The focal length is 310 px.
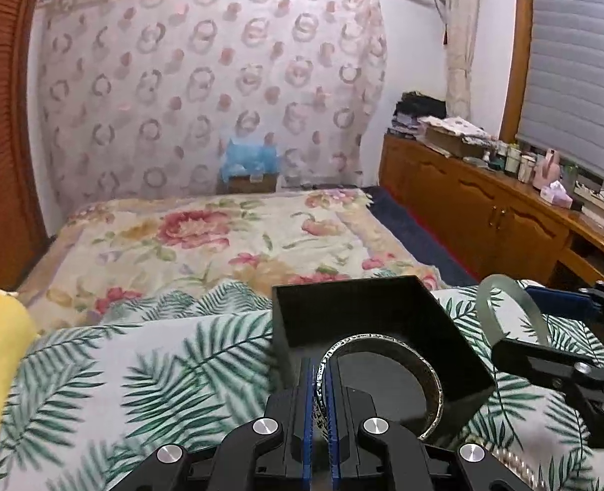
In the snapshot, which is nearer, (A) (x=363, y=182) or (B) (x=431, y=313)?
(B) (x=431, y=313)

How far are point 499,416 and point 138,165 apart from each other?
208.6 cm

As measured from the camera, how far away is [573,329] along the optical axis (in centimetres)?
28.0

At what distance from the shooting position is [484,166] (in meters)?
1.471

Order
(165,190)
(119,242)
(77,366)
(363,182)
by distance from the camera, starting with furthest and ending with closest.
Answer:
(363,182)
(165,190)
(119,242)
(77,366)

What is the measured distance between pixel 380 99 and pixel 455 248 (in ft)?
3.934

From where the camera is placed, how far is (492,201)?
51.96 inches

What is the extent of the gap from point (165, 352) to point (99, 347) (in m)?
0.070

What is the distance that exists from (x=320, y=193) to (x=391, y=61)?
1336 mm

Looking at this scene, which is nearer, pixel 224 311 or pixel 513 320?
pixel 513 320

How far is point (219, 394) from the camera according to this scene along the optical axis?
204mm

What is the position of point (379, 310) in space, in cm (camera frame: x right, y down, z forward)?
(6.7, 5.5, 25.5)

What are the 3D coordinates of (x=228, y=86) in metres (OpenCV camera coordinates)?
(-0.468, -1.012, 1.722)

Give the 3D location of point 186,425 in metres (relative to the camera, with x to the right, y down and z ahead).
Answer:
(-0.083, 0.122, 0.177)

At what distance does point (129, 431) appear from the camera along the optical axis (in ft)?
0.539

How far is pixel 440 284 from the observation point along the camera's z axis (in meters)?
0.852

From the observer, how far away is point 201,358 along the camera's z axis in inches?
9.09

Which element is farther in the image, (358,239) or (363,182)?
(363,182)

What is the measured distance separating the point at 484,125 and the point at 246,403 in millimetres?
2185

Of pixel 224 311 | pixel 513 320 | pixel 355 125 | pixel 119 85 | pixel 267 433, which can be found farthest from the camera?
pixel 355 125

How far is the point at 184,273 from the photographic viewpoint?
0.811m

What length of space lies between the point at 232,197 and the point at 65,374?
45.45 inches

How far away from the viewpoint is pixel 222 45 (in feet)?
5.158
